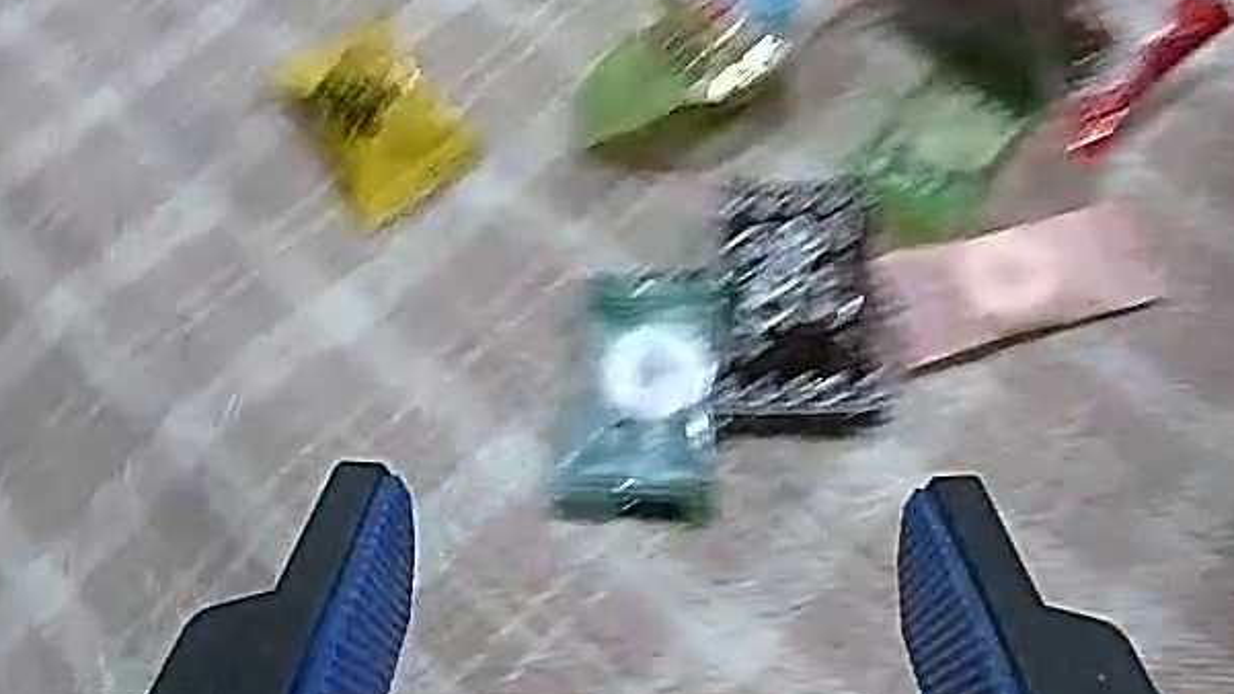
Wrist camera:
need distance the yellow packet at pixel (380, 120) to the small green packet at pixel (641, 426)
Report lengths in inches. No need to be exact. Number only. 4
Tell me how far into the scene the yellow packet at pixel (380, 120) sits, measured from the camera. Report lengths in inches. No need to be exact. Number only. 10
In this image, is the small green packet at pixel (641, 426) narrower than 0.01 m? Nope
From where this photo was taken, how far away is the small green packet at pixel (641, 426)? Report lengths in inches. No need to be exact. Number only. 8
